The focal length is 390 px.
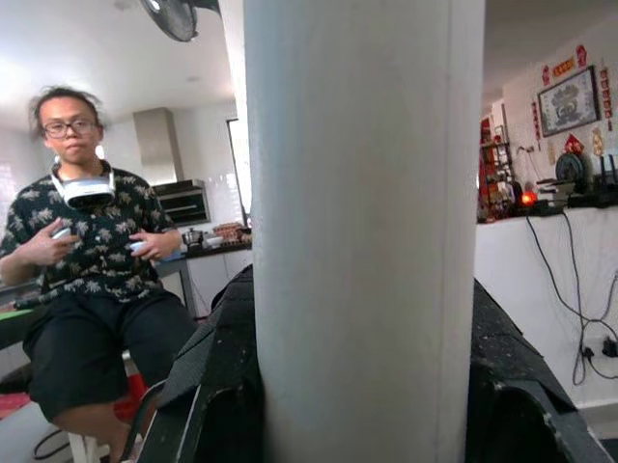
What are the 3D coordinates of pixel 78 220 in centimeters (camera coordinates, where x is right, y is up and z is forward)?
(-75.6, 2.7, 127.7)

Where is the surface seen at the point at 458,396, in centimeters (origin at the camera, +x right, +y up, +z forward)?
(2.3, -2.6, 6.1)

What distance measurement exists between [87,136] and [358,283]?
137.2 cm

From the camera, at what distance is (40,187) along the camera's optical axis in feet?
4.082

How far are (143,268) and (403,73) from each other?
150.0 centimetres

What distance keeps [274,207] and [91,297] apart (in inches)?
54.77

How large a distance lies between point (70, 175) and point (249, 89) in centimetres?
141.0

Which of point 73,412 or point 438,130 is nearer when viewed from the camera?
point 438,130

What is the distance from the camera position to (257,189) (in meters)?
0.062

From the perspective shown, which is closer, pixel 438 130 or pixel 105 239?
pixel 438 130

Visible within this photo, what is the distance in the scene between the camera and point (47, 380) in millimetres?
974

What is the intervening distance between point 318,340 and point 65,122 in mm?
1359

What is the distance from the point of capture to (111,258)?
1338mm

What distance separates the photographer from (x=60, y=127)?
1.159 metres

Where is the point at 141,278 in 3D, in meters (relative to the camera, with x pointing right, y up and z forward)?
(-0.590, -0.175, 1.371)

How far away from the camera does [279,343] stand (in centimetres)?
6.0

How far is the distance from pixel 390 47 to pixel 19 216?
1473 mm

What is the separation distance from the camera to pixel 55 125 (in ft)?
3.790

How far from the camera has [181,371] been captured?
63mm

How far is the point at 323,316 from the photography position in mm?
57

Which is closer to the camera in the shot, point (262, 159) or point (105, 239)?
point (262, 159)
